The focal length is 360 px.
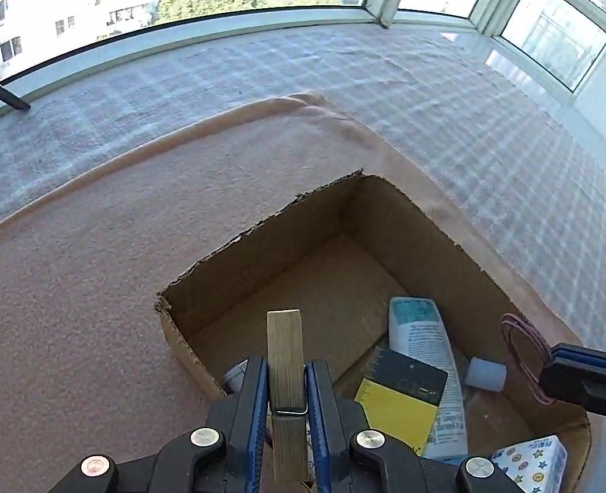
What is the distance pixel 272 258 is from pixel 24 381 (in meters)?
0.183

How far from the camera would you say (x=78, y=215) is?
239 mm

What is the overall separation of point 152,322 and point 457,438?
0.662 feet

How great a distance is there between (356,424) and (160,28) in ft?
1.730

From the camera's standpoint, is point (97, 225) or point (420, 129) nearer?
point (97, 225)

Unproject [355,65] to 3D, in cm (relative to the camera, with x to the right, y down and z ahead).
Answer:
(8.4, -28.2, 50.4)

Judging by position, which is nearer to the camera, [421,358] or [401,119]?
[421,358]

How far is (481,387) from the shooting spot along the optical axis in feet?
0.738

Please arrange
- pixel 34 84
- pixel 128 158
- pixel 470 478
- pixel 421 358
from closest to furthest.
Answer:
pixel 470 478 → pixel 421 358 → pixel 128 158 → pixel 34 84

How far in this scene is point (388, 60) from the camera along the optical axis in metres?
0.555

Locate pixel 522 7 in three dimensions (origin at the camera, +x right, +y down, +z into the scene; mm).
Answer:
(835, -923, 947)

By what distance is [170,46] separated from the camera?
16.16 inches

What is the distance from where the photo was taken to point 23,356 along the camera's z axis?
17.1cm

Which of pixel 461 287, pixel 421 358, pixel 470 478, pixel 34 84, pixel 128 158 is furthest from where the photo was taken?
pixel 34 84

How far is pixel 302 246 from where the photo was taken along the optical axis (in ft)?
0.817

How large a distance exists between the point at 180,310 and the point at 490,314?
20.0cm

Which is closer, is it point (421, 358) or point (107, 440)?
point (107, 440)

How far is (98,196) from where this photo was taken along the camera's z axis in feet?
0.830

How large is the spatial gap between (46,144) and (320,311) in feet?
0.987

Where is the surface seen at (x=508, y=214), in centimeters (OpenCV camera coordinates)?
(24.9, -4.3, 38.4)

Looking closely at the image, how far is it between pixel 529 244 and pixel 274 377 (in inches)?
14.89

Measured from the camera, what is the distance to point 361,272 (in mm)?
265

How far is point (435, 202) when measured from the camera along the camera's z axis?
34.0 centimetres
